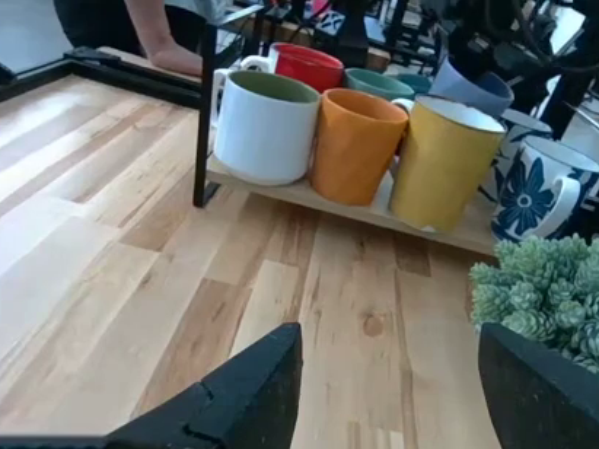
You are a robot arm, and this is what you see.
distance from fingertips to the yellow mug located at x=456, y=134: 14.7 in
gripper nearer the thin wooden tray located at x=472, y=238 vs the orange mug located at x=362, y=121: the orange mug
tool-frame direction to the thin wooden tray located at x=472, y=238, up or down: down
